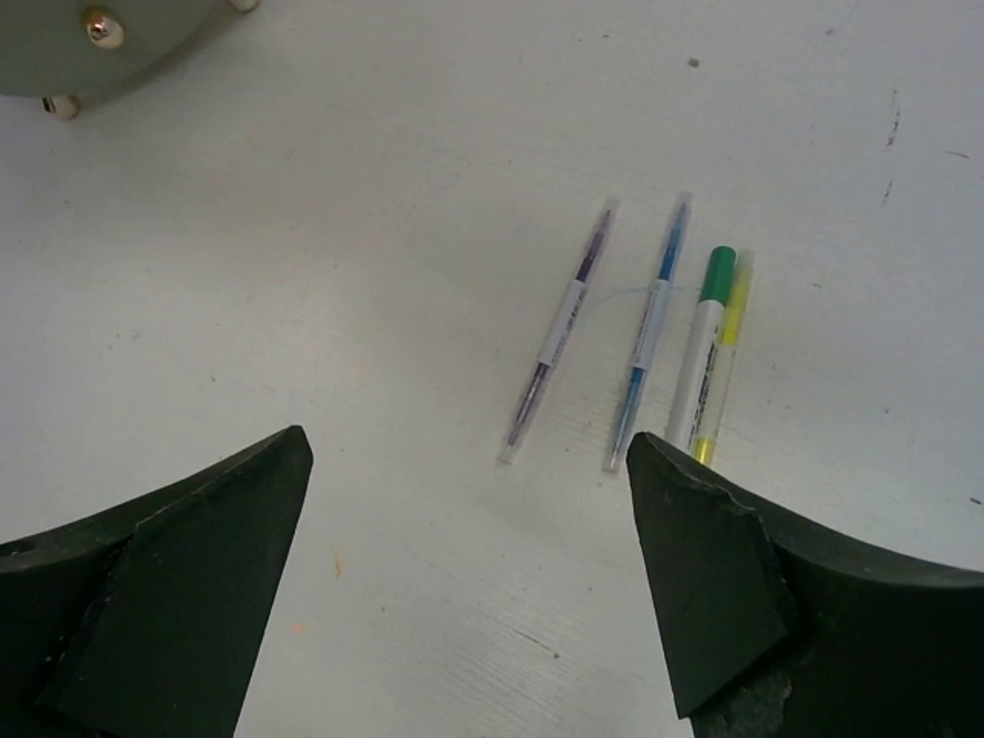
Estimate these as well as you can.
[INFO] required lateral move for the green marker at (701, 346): right
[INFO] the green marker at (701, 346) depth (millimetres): 298
